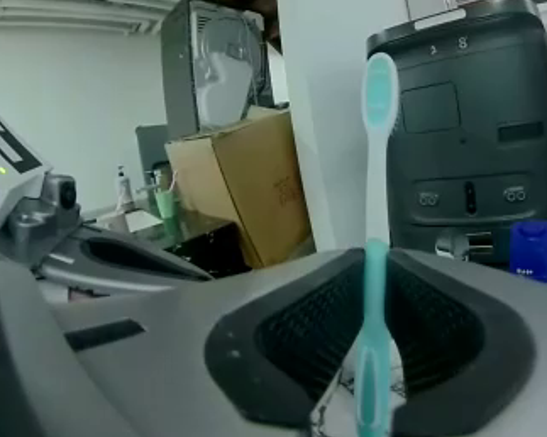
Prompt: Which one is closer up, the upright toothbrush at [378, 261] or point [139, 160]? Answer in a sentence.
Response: The upright toothbrush at [378, 261] and point [139, 160] differ in depth, and the closer of them is the upright toothbrush at [378, 261].

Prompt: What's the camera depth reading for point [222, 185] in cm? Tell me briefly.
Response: The range from the camera to point [222, 185] is 78.0 centimeters.

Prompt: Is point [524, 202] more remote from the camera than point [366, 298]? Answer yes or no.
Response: yes

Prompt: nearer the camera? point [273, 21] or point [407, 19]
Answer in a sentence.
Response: In the depth comparison of point [273, 21] and point [407, 19], the closer one is point [407, 19].

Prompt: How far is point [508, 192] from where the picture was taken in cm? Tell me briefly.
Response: Point [508, 192] has a depth from the camera of 44.8 centimeters.

